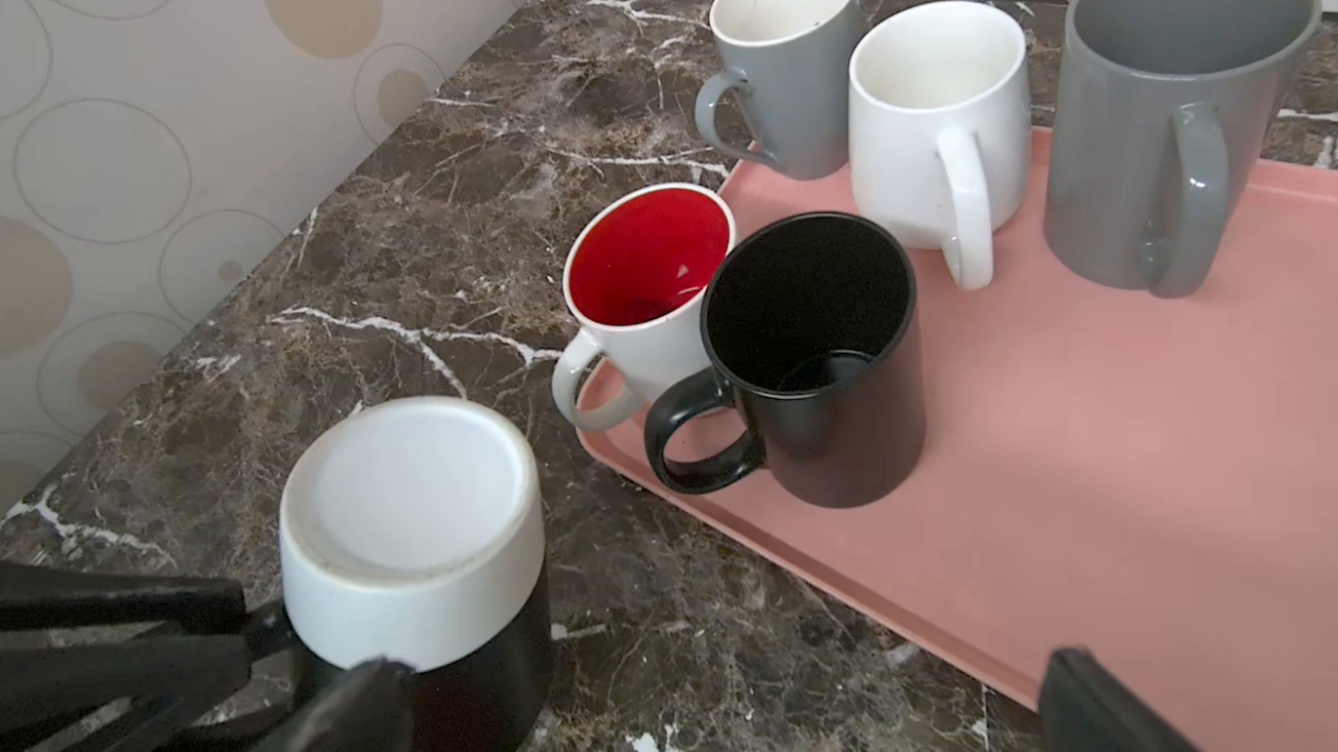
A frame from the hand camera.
Q: teleop here, will the white mug at (940, 123) fit between the pads at 7in open? (yes/no)
A: yes
Q: How far is the tall grey mug at (1194, 25) from the white mug at (940, 123)?
A: 4.2in
Q: Calculate the distance from the black mug at (810, 302) to the pink plastic tray at (1278, 485).
A: 7.5in
